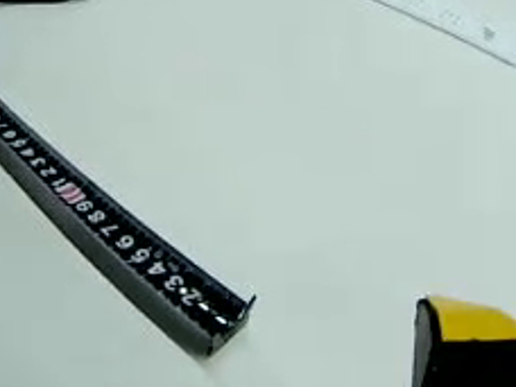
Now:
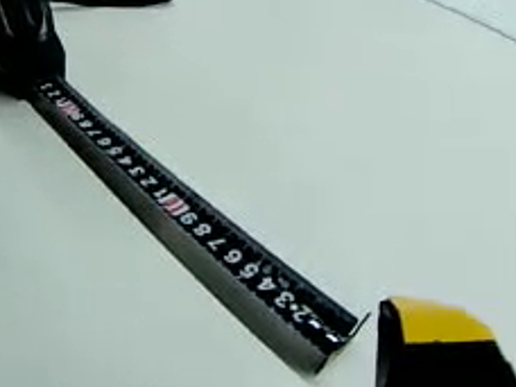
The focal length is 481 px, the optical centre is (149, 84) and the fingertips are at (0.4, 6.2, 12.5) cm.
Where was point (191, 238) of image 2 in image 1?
[85, 225]
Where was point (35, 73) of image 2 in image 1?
out of view
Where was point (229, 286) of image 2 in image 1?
[121, 271]
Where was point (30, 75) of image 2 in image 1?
out of view
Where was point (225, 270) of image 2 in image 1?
[116, 255]
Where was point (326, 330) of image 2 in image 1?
[215, 313]
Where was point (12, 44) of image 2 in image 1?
out of view
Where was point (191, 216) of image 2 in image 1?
[86, 203]
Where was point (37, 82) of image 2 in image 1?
out of view
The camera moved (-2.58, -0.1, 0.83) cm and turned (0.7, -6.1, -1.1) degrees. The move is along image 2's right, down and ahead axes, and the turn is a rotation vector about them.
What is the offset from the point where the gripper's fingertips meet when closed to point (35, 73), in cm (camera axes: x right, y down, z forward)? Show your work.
Match in image 1: out of view, so can't triangulate
Estimated depth ≈ 30.3 cm
Right of the camera = (x − centre x) × depth ÷ focal length = (35 − 149) × 30.3 ÷ 481 = -7.2 cm
Down from the camera = (y − centre y) × depth ÷ focal length = (73 − 84) × 30.3 ÷ 481 = -0.7 cm
Offset = (right, down, depth) − fingertips = (-7.2, -0.7, 30.3) − (0.4, 6.2, 12.5) = (-7.6, -6.9, 17.8) cm
Between the fingers? no
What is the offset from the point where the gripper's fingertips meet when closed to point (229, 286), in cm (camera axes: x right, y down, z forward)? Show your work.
Match in image 1: (121, 271)
Lens distortion: too large to triangulate
Estimated depth ≈ 18.5 cm
Right of the camera ≈ 3.3 cm
Down from the camera ≈ 8.4 cm
Offset = (right, down, depth) − fingertips = (3.3, 8.4, 18.5) − (0.4, 6.2, 12.5) = (2.9, 2.2, 6.0) cm
Between the fingers? no
